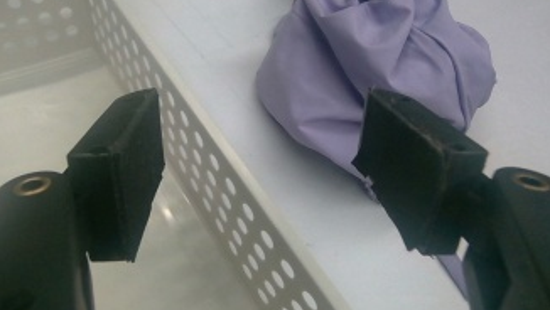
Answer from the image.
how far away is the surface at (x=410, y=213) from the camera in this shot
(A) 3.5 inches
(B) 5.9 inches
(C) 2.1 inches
A
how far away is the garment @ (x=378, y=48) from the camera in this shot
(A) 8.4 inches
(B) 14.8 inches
A
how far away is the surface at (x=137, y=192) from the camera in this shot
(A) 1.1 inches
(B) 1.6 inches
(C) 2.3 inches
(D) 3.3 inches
D
